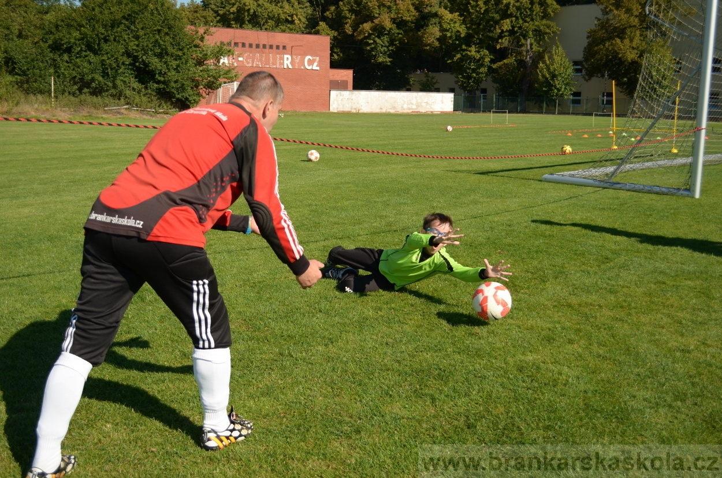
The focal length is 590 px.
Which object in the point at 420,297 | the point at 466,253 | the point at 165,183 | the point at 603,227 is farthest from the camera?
the point at 603,227

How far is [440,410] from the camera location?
386 cm

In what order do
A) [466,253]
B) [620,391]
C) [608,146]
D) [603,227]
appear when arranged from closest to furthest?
[620,391]
[466,253]
[603,227]
[608,146]

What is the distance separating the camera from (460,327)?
528 centimetres

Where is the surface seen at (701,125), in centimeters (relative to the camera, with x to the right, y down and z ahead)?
(619, -206, 1080)

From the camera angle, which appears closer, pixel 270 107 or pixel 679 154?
pixel 270 107

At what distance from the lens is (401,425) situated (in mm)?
3682

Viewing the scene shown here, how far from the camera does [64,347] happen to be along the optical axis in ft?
10.2

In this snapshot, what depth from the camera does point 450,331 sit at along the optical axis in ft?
17.0

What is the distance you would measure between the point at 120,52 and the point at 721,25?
35657mm

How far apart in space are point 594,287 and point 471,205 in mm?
4513

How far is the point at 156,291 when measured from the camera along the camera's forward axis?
10.3ft

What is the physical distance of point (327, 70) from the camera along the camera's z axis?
187 ft

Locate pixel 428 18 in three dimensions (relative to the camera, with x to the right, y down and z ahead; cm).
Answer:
(812, -2637, 7112)

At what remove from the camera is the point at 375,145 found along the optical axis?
2173cm

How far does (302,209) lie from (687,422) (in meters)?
7.35

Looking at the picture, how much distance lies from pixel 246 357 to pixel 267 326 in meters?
0.64

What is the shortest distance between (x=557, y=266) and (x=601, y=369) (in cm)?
269

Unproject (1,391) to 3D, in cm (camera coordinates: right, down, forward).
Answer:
(-245, 104, 404)

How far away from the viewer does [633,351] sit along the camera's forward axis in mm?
4742

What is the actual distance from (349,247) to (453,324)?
8.84 feet

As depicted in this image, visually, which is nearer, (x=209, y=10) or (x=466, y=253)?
(x=466, y=253)

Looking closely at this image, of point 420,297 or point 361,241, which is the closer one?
point 420,297
